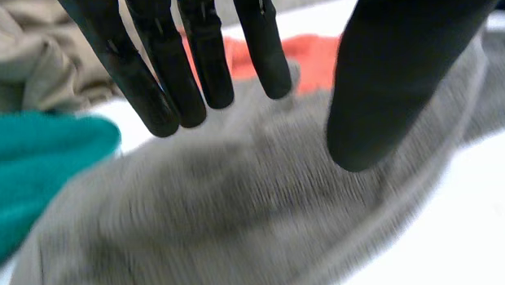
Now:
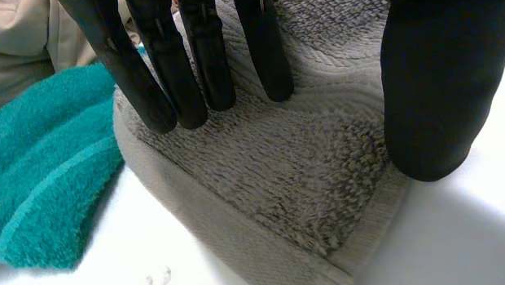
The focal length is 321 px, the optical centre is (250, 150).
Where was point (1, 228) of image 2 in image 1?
out of view
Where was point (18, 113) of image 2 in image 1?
out of view
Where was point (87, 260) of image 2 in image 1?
out of view
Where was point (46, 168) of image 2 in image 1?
out of view
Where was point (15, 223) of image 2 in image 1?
out of view
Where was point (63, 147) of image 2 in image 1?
out of view
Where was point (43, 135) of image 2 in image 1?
out of view
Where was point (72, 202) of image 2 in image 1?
out of view
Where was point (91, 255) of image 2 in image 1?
out of view
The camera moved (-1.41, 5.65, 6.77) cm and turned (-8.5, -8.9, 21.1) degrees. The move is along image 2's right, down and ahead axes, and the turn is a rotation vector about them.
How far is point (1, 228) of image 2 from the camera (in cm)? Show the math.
In image 1: out of view, so can't triangulate
Depth by eye ≈ 16.6 cm
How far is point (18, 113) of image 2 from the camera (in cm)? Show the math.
In image 1: out of view, so can't triangulate
Depth by eye ≈ 25.1 cm
